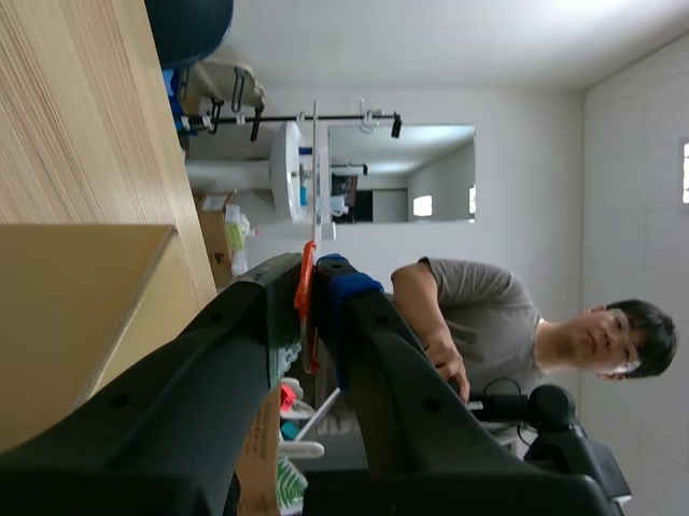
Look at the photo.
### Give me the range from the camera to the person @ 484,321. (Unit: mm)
It's roughly 1043 mm from the lens.

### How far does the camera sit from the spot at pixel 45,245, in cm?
About 16.7 cm.

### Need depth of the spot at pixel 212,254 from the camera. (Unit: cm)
Depth: 209.7 cm.

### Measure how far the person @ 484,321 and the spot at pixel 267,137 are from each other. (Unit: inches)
Around 67.1 in, point to point.

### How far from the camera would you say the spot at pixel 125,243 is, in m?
About 0.170 m.

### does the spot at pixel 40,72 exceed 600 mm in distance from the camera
no

